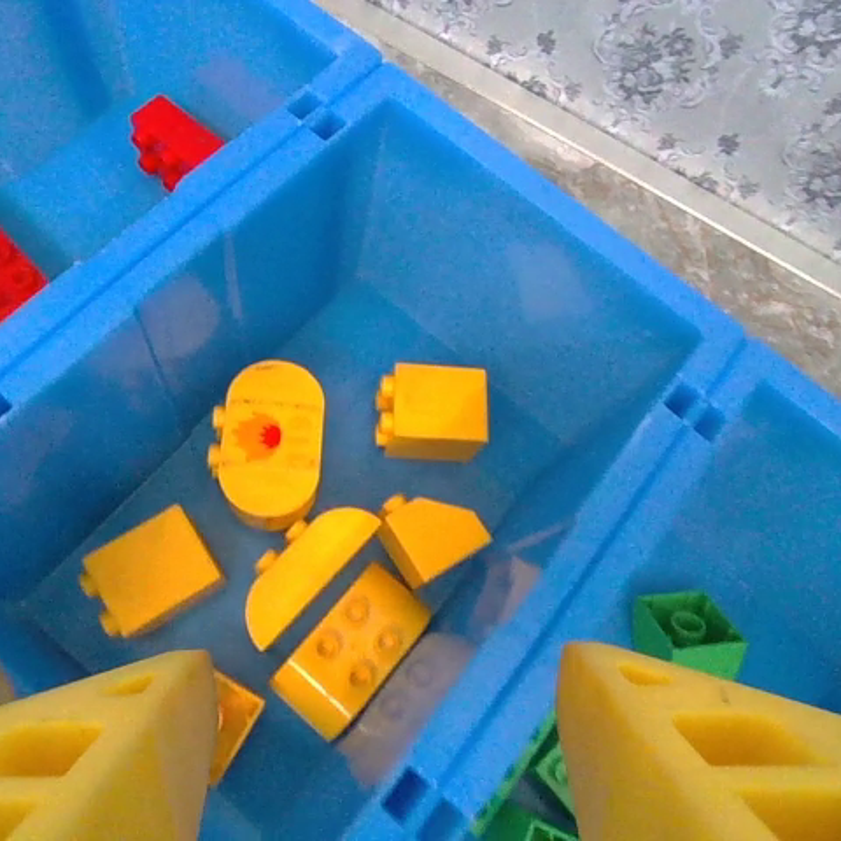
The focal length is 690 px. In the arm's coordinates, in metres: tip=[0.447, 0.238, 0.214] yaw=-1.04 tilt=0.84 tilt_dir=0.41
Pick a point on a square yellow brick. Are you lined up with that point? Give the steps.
Square yellow brick: pixel (158, 568)
Spot straight below the gripper: (325, 693)
Offset right in the picture ~ -0.060 m
Offset up in the picture ~ 0.041 m
Picture right, in the arm's axes = (cos(yaw), sin(yaw)) = (cos(-1.04), sin(-1.04)) = (0.506, -0.862)
Picture up, in the arm's axes = (-sin(yaw), cos(yaw)) = (0.862, 0.506)
Move = offset right * picture right + offset up * picture up = -0.060 * (0.506, -0.862) + 0.041 * (0.862, 0.506) = (0.005, 0.072) m
New position = tip + move = (0.447, 0.238) + (0.005, 0.072) = (0.452, 0.310) m
Distance to move = sqrt(0.005**2 + 0.072**2) = 0.072 m
Lined up (within 0.02 m)? 0.072 >= 0.02, so no
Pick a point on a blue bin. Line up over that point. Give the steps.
Blue bin: pixel (391, 237)
Spot straight below the gripper: (325, 693)
Offset right in the picture ~ 0.023 m
Offset up in the picture ~ 0.177 m
Picture right, in the arm's axes = (cos(yaw), sin(yaw)) = (cos(-1.04), sin(-1.04)) = (0.506, -0.862)
Picture up, in the arm's axes = (-sin(yaw), cos(yaw)) = (0.862, 0.506)
Move = offset right * picture right + offset up * picture up = 0.023 * (0.506, -0.862) + 0.177 * (0.862, 0.506) = (0.164, 0.070) m
New position = tip + move = (0.447, 0.238) + (0.164, 0.070) = (0.611, 0.308) m
Distance to move = sqrt(0.164**2 + 0.070**2) = 0.178 m
Already lined up (within 0.02 m)? 0.178 >= 0.02, so no
